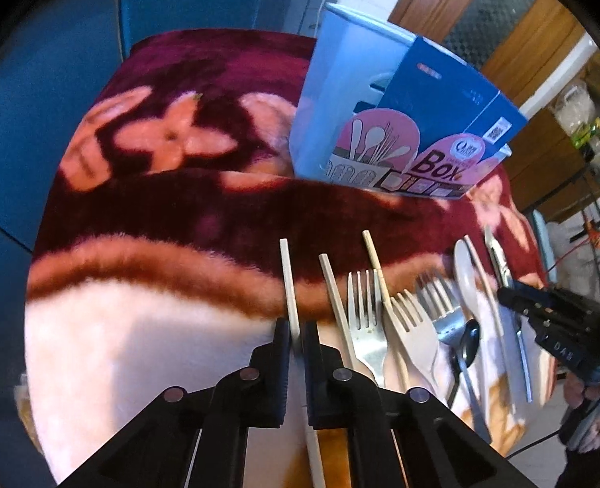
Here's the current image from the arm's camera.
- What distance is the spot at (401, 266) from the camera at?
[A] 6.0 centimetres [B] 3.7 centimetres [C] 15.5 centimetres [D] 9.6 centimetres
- C
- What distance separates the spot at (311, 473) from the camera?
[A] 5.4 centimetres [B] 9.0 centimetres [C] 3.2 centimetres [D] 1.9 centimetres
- B
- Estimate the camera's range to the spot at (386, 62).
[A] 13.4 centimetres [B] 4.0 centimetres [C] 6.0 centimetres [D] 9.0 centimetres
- D
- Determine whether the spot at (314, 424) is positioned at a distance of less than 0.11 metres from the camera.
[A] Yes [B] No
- A
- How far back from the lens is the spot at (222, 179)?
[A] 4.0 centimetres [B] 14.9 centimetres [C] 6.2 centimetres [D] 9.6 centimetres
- B
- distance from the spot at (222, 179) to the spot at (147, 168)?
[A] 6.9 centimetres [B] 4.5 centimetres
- A
